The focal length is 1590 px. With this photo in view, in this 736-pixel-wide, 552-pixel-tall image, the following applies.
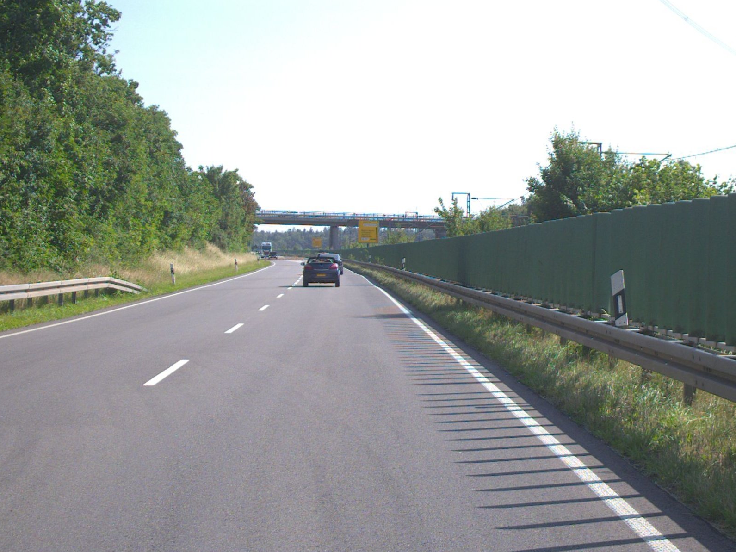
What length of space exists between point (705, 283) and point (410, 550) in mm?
6427

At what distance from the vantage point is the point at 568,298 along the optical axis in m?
22.6

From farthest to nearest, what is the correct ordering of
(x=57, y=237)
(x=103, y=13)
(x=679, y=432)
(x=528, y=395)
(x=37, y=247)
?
1. (x=103, y=13)
2. (x=57, y=237)
3. (x=37, y=247)
4. (x=528, y=395)
5. (x=679, y=432)

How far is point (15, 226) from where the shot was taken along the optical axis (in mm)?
49632

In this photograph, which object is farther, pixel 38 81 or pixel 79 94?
pixel 79 94

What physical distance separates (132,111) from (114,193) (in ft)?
13.5

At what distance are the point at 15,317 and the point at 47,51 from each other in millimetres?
25293

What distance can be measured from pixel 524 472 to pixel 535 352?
36.2 feet

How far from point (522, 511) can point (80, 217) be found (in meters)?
51.0

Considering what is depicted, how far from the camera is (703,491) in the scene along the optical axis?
9817mm

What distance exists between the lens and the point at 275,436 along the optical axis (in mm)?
12770

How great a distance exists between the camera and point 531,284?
27.6m

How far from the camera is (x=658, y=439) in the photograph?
39.6ft

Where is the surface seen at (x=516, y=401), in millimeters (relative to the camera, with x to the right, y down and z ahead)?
(1533, 1281, 16317)

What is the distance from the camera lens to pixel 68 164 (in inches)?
2065

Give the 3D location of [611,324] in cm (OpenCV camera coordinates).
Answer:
(273, 54, 1776)

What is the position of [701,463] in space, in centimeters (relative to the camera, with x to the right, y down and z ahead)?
(226, 126, 1077)

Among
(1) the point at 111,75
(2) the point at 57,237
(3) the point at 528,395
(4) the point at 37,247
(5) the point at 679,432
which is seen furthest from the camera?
(1) the point at 111,75

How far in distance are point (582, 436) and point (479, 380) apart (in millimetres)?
5587

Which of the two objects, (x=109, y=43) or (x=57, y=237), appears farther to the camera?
(x=109, y=43)

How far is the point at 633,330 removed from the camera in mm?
17990

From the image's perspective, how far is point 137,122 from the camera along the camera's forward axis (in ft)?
227
